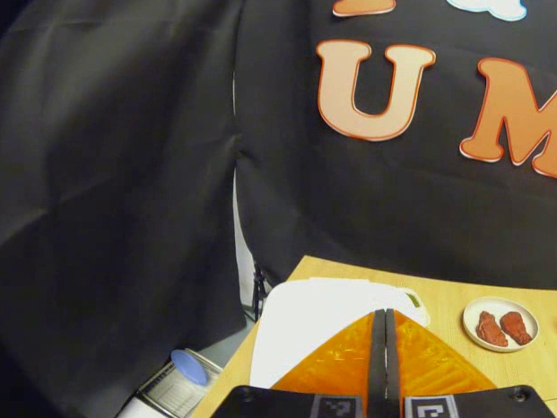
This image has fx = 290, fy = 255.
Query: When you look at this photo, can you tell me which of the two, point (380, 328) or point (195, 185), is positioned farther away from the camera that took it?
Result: point (195, 185)
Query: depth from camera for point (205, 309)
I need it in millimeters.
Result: 996 mm
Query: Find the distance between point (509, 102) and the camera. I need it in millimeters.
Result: 477 mm
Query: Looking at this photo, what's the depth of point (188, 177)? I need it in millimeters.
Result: 808 mm
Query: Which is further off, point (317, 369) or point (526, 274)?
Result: point (526, 274)
